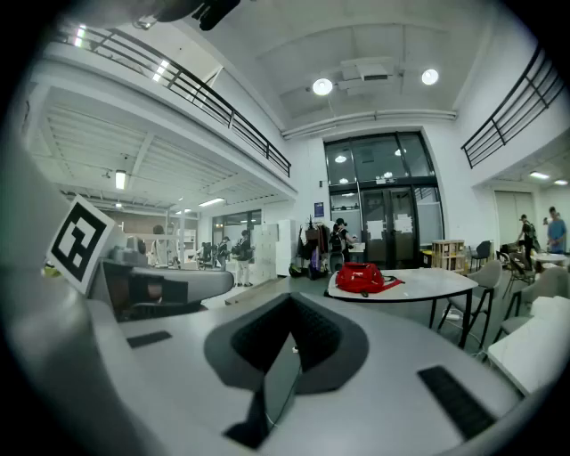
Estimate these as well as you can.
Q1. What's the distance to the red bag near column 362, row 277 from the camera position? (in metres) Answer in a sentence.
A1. The red bag near column 362, row 277 appears at a camera distance of 0.91 m.

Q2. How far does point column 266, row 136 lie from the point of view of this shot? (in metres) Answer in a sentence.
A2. The image puts point column 266, row 136 at a depth of 3.39 m.

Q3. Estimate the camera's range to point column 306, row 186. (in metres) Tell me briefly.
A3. Point column 306, row 186 sits 4.15 m from the camera.

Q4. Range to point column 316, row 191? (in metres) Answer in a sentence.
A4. From the viewpoint of this photo, point column 316, row 191 is 4.01 m away.

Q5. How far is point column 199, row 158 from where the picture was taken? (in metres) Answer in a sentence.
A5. The distance from the camera to point column 199, row 158 comes out to 2.15 m.

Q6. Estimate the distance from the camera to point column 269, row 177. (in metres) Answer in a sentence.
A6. Looking through the camera, point column 269, row 177 is about 2.94 m away.

